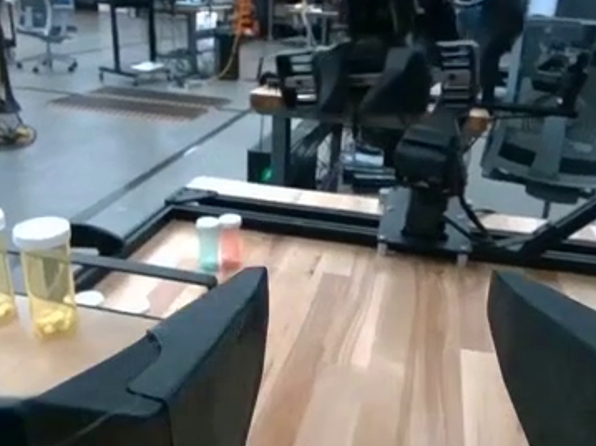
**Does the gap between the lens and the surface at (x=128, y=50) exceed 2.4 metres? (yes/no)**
Yes

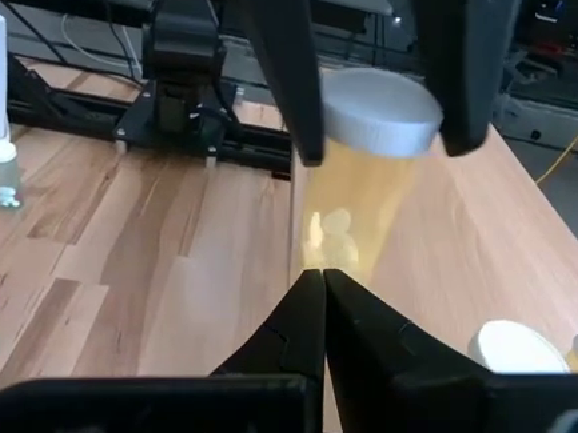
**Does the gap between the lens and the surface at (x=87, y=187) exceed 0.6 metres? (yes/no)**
No

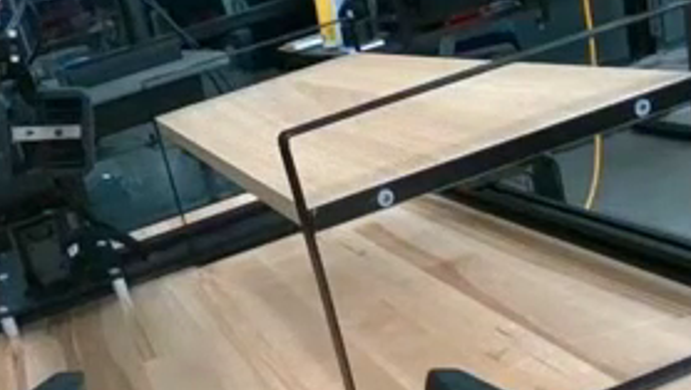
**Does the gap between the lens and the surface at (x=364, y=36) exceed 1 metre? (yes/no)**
Yes

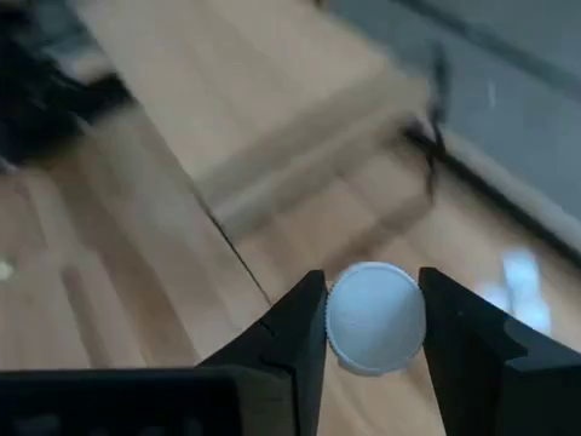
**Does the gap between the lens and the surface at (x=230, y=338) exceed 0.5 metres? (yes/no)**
No

